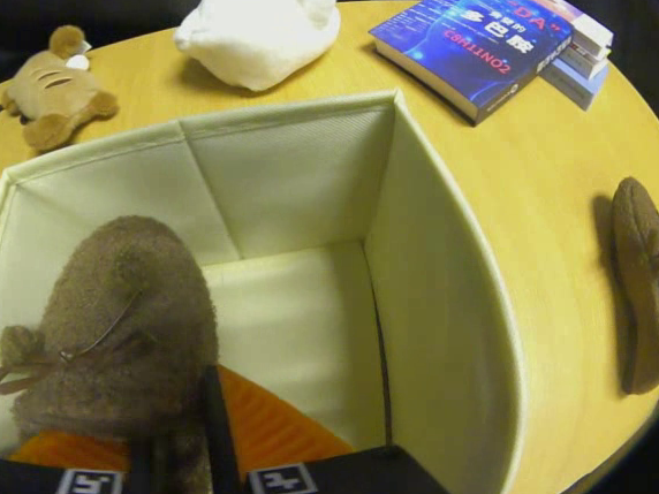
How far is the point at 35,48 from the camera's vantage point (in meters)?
0.41

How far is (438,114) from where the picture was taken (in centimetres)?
37.3

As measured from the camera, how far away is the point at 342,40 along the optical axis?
425mm

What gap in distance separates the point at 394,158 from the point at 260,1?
0.840 ft

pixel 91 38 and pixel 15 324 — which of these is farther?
pixel 91 38

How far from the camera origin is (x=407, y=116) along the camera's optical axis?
145 millimetres

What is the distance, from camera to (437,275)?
16.0cm

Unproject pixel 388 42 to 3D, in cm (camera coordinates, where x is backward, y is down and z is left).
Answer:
(-37.5, -25.7, -9.2)

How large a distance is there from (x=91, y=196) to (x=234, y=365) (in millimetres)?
165

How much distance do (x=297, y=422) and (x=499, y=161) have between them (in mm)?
347

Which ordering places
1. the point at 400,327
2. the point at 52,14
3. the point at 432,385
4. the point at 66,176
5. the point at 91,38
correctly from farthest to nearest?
the point at 91,38
the point at 52,14
the point at 400,327
the point at 432,385
the point at 66,176

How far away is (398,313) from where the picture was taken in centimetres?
22.3

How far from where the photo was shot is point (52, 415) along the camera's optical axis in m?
0.08

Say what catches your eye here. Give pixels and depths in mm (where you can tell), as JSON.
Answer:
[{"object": "open storage box", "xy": [445, 275], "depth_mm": 151}, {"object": "small square black-and-white coded marker", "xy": [89, 485], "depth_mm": 51}, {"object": "glossy blue book", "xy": [468, 45], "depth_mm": 356}, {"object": "brown fuzzy shoe", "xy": [122, 310]}, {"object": "pale wooden table", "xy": [537, 172]}]

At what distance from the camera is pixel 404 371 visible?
214mm

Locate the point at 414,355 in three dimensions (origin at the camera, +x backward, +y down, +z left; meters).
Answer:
(-0.198, 0.066, -0.051)

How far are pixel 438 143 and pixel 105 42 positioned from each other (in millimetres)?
550

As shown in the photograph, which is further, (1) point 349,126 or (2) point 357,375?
(2) point 357,375
